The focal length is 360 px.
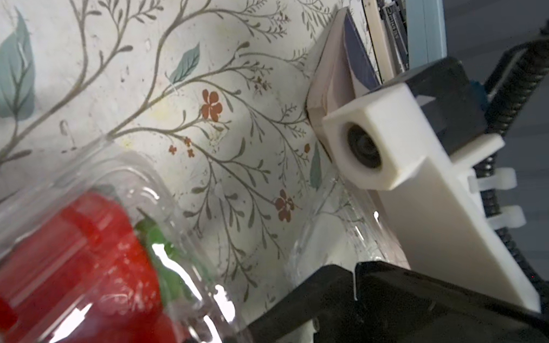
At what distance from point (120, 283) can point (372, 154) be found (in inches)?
3.50

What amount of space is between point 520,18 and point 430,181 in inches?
19.60

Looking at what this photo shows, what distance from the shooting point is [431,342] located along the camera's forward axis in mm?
115

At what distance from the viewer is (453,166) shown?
0.418 ft

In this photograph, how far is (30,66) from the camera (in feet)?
0.329

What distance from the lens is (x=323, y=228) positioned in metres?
0.257

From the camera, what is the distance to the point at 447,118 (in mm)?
128

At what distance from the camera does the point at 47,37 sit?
0.348 feet

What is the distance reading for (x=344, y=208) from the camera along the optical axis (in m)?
0.289

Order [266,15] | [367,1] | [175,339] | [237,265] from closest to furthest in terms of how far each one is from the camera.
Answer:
[175,339] < [237,265] < [266,15] < [367,1]

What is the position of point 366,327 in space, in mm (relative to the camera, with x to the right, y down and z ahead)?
(36, 60, 165)

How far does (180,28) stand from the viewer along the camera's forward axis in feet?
0.524

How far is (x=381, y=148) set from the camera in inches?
4.85

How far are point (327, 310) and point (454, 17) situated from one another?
506mm

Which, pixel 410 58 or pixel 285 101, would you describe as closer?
pixel 285 101

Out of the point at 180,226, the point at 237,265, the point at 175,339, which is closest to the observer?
the point at 175,339

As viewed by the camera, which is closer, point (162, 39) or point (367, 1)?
point (162, 39)

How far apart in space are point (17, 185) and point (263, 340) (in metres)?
0.109

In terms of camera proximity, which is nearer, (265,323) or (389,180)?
(389,180)

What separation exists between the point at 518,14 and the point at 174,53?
1.695ft

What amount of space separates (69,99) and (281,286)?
14.3 cm

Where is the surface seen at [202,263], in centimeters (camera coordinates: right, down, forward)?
(-3.2, 3.7, 15.5)

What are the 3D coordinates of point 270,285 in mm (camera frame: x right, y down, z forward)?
(-4, 56, 197)
